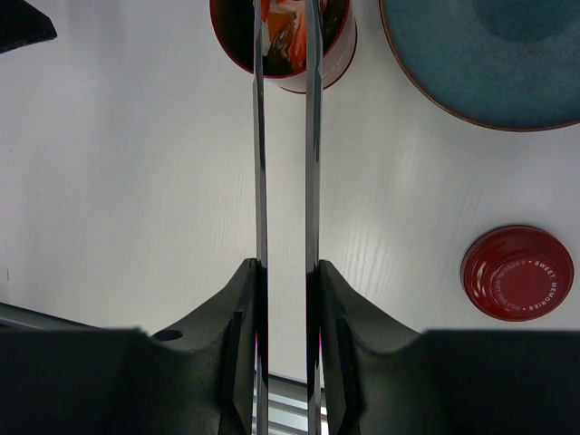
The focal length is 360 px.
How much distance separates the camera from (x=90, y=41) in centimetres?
33.7

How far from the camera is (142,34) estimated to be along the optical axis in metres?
0.33

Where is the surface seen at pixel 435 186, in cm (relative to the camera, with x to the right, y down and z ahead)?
(12.2, -3.0, 30.5)

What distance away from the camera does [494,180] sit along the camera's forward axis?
0.965 feet

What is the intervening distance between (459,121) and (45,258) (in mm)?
464

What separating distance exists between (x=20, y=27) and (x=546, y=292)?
1.370 feet

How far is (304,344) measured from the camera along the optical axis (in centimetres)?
37.1

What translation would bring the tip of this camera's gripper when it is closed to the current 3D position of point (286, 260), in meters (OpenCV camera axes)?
(-0.005, 0.019, 0.202)

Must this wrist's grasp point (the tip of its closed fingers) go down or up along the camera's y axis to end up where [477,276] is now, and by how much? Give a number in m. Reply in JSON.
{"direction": "down", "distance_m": 0.028}

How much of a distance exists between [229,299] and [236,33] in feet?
0.67

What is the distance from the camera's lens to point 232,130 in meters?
0.33

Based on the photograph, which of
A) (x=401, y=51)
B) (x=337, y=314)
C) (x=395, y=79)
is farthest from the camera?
(x=395, y=79)

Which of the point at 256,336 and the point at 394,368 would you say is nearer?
the point at 394,368

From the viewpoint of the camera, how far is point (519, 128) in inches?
10.06

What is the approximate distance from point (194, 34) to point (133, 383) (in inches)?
13.51

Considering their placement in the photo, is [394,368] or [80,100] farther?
[80,100]

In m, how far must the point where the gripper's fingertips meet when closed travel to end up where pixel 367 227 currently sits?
0.19

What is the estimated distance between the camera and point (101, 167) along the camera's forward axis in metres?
0.37

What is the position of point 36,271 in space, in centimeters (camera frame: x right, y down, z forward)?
(-31.0, 6.0, 42.3)

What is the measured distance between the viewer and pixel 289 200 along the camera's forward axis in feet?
1.10

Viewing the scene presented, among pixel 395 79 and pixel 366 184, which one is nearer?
pixel 395 79

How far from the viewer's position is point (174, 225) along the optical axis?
1.205 feet

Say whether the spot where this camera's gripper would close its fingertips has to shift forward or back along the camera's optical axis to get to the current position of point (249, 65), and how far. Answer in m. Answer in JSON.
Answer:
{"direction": "forward", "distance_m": 0.083}

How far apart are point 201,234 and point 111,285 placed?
0.14 m

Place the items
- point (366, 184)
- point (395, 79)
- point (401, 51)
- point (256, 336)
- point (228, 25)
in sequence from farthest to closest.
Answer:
point (366, 184)
point (395, 79)
point (401, 51)
point (228, 25)
point (256, 336)

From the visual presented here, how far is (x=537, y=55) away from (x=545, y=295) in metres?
0.18

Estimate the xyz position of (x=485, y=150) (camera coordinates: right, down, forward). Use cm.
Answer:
(15.8, -5.8, 29.0)
